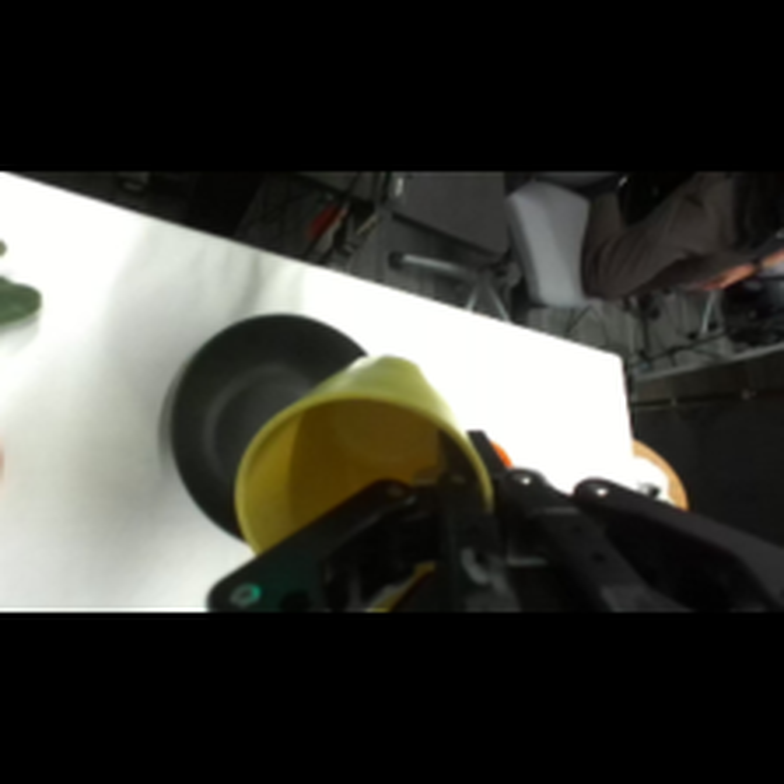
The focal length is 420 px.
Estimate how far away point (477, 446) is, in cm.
15.3
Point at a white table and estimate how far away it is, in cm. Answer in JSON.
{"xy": [106, 351], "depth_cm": 30.8}
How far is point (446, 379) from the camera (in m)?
0.484
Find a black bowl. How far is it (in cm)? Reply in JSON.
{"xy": [229, 393], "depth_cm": 33.9}
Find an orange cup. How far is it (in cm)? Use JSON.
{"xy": [659, 474], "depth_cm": 88.4}
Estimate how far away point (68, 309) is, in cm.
30.0
